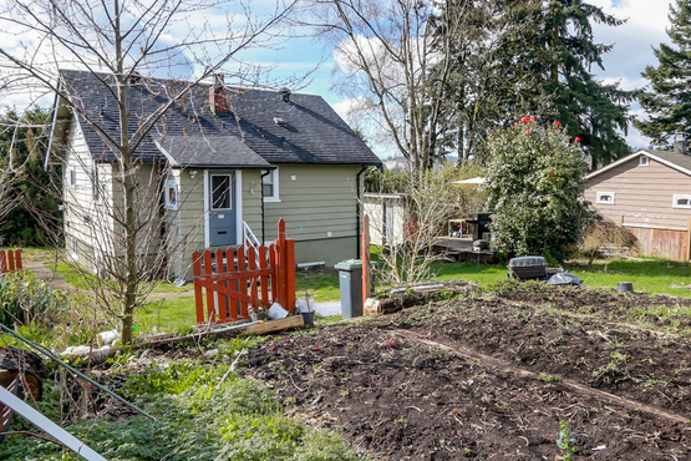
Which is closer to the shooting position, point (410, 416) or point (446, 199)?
point (410, 416)

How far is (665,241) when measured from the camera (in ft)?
48.7

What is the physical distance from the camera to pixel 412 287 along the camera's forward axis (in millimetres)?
8671

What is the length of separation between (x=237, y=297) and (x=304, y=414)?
2.90 m

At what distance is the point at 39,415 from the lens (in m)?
3.31

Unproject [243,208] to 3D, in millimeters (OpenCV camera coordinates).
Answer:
(-2447, -555, 14175)

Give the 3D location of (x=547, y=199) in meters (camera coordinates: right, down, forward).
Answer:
(4.87, -0.73, 12.82)

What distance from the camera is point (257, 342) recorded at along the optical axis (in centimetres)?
673

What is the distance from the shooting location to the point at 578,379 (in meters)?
4.88

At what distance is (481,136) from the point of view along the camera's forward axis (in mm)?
24196

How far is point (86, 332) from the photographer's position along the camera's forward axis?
6.72m

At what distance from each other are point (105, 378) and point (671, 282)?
10.7 m

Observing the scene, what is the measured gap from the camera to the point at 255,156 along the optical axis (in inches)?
548

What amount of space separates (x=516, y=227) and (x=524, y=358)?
831 centimetres

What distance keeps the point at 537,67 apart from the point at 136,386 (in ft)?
73.9

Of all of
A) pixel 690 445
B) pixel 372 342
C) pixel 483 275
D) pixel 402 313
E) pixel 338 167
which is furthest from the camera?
pixel 338 167

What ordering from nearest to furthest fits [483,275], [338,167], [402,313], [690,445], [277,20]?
[690,445], [277,20], [402,313], [483,275], [338,167]

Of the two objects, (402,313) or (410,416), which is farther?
(402,313)

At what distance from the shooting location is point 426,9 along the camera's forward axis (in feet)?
66.1

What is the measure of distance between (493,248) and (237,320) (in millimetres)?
8687

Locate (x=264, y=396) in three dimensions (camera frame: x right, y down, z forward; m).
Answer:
(-0.66, 1.40, 4.88)

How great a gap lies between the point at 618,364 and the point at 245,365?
370 centimetres

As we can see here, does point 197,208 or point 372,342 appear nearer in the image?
point 372,342
